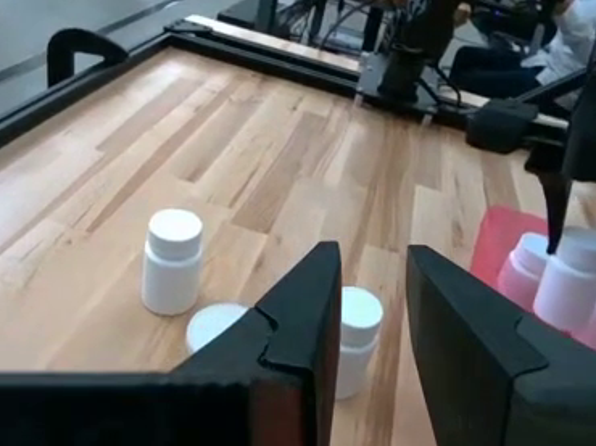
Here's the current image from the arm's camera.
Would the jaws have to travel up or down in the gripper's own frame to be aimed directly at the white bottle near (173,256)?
Down.
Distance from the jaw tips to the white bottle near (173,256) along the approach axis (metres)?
Approximately 0.215 metres.
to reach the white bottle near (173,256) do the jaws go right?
No.
